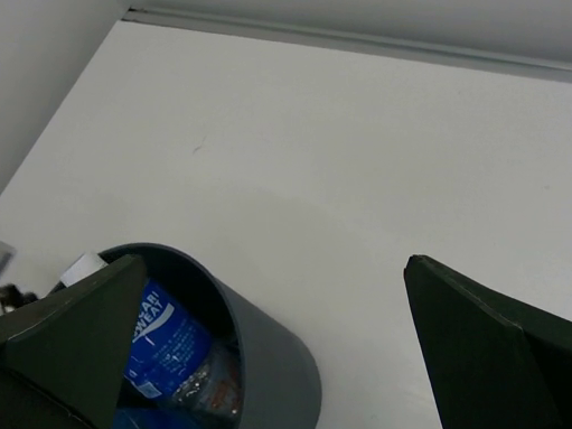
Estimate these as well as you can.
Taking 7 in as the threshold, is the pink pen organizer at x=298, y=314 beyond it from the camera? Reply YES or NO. There isn't a pink pen organizer in this view.
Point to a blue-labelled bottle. x=163, y=335
